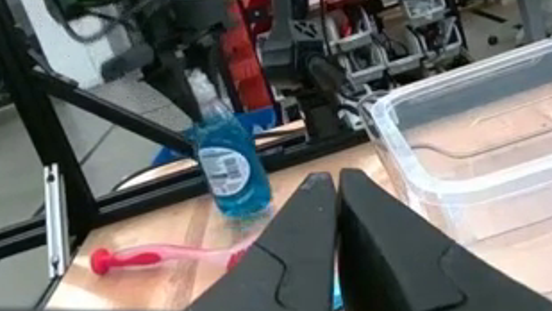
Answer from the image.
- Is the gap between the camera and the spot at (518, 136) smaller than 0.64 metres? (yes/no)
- Yes.
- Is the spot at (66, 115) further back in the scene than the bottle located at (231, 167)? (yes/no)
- Yes.
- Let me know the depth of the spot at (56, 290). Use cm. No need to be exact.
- In camera coordinates, the spot at (56, 290) has a depth of 69 centimetres.
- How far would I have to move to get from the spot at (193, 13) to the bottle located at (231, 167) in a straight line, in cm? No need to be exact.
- The bottle located at (231, 167) lies at a distance from the spot at (193, 13) of about 17 centimetres.
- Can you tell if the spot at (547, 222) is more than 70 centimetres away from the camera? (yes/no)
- No.
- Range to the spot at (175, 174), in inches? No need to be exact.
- The estimated depth of the spot at (175, 174) from the camera is 33 inches.
